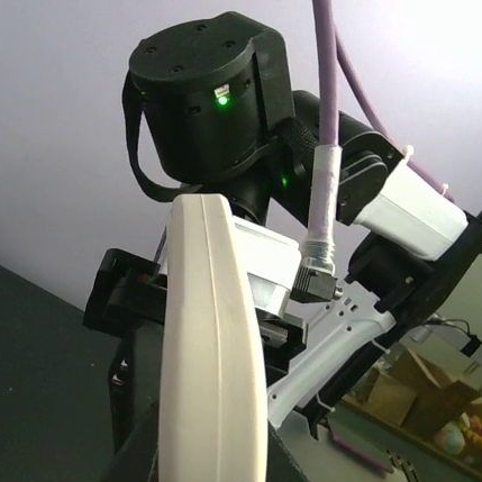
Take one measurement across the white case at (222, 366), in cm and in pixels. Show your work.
Physical size: about 1.5 cm
Endpoints: (162, 366), (264, 366)
Size in pixels = 264 - 162 = 102 px
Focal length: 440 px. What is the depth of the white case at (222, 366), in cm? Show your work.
Distance from the camera = focal length * physical size / size in pixels = 440 * 1.5 / 102 = 6.5 cm
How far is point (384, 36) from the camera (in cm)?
62.7
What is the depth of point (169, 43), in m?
0.21
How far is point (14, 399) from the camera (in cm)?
53.1
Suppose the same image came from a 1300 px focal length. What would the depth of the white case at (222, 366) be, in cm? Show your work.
Distance from the camera = focal length * physical size / size in pixels = 1300 * 1.5 / 102 = 19.1 cm
